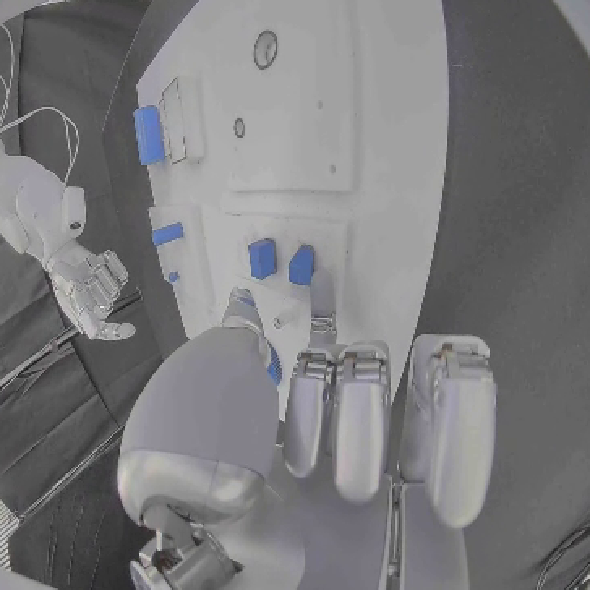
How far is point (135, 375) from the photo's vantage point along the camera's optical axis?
98.9 cm

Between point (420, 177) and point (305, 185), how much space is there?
0.069 metres

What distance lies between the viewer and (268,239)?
0.168 meters

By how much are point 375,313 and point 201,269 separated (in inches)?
7.97

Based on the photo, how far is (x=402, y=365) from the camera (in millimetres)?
139

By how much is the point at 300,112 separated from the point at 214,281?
0.191 m

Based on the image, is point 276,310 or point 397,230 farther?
point 276,310

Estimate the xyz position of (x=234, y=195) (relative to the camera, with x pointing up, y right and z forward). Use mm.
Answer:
(74, -55, 189)

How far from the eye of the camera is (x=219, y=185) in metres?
0.198

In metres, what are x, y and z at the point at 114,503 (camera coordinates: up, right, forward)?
(-0.709, -0.770, 0.552)

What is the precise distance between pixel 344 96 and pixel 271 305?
0.151m

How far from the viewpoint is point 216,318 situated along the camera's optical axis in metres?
0.295

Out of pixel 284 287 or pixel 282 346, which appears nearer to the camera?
pixel 284 287

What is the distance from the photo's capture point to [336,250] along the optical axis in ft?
0.455

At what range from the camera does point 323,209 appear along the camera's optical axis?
0.143 meters

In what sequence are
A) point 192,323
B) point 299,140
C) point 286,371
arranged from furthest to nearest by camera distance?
point 192,323 → point 286,371 → point 299,140

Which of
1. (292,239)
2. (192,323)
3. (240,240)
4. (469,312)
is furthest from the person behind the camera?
(192,323)

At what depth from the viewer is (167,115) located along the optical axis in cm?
18.8

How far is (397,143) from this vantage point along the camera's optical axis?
0.102m

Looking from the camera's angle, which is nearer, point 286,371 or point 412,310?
point 412,310

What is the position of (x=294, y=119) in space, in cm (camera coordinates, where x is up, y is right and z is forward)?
(9.0, 0.1, 12.5)

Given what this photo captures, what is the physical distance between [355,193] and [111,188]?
111.4 cm

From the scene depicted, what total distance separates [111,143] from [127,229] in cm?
22.7
